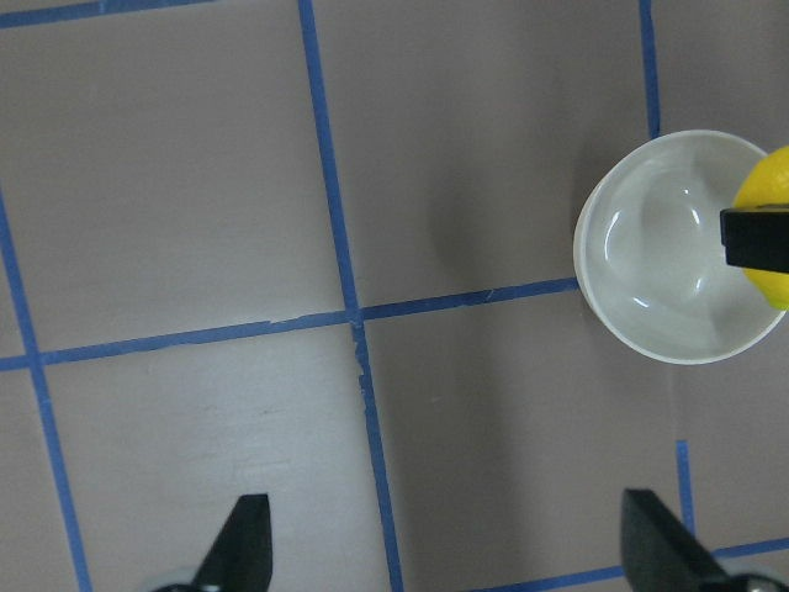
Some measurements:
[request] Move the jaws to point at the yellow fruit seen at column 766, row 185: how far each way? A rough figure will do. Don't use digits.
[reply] eighteen centimetres right, then ten centimetres up
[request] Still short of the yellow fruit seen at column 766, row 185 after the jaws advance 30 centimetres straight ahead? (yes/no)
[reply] no
